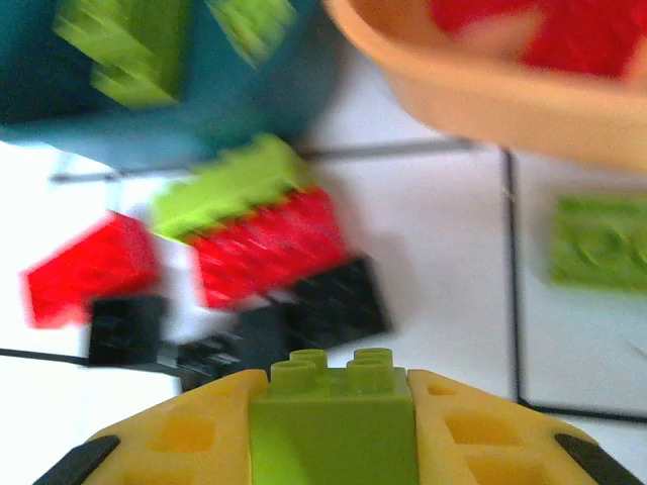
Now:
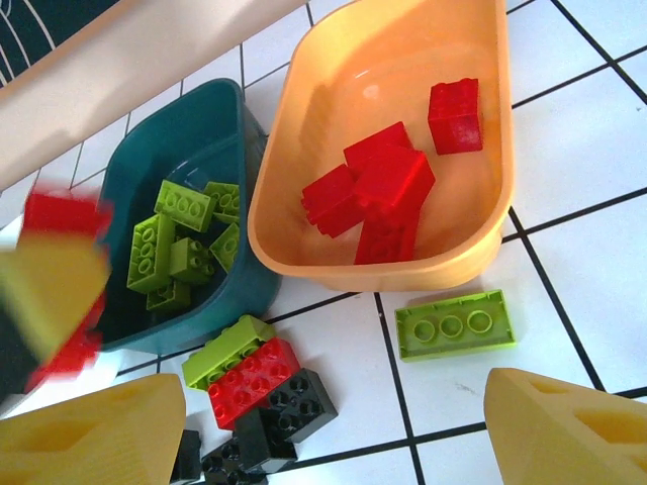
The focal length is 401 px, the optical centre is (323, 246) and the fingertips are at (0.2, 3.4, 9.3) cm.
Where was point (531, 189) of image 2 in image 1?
out of view
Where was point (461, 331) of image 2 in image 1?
out of view
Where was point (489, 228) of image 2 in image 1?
out of view
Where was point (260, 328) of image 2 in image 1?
[292, 167]
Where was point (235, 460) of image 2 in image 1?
[226, 363]
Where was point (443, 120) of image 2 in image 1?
out of view
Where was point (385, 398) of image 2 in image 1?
[487, 328]
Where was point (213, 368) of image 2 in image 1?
[206, 214]
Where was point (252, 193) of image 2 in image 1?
out of view
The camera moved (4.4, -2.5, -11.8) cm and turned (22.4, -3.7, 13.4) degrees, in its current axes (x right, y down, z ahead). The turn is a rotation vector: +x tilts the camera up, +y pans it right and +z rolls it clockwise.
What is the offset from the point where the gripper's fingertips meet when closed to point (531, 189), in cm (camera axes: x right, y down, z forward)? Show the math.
In image 1: out of view, so can't triangulate
Estimated depth ≈ 25.7 cm
Right of the camera ≈ 13.5 cm
Down from the camera ≈ -3.7 cm
Offset = (right, down, depth) − fingertips = (13.5, -3.7, 25.7) − (0.2, 3.4, 9.3) = (13.3, -7.1, 16.4) cm
If I closed now, would that point be between the fingertips? no
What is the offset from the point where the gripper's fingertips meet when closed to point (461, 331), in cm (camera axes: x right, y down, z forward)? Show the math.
In image 1: out of view, so can't triangulate
Estimated depth ≈ 22.6 cm
Right of the camera = (x − centre x) × depth / focal length = (461 − 323) × 22.6 / 401 = 7.8 cm
Down from the camera = (y − centre y) × depth / focal length = (331 − 246) × 22.6 / 401 = 4.8 cm
Offset = (right, down, depth) − fingertips = (7.8, 4.8, 22.6) − (0.2, 3.4, 9.3) = (7.6, 1.4, 13.3) cm
If I closed now, would that point be between the fingertips? no
